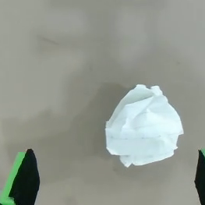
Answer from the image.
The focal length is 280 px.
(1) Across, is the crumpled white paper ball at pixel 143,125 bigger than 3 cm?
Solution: yes
